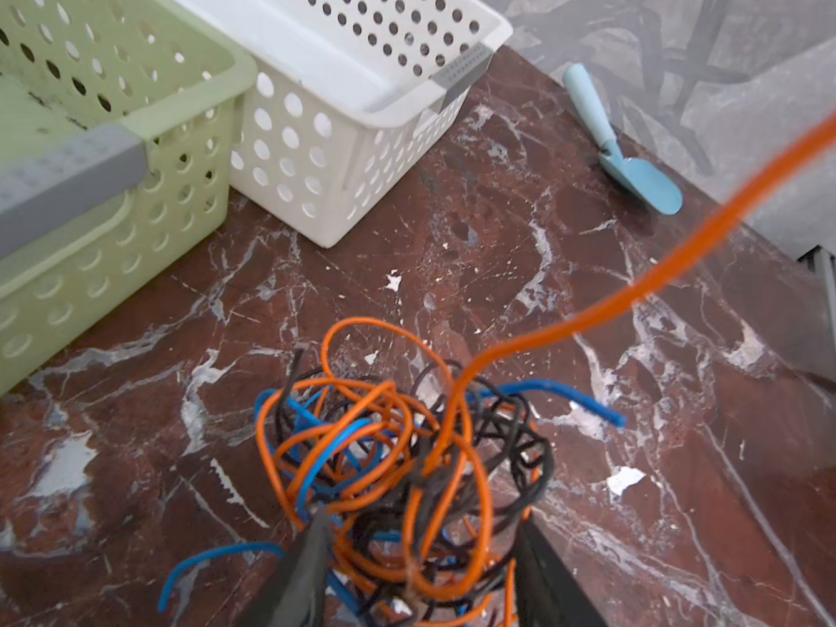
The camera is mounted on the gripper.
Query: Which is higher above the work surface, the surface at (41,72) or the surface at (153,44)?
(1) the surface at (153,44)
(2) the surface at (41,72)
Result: 1
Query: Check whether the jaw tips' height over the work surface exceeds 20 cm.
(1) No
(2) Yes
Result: 1
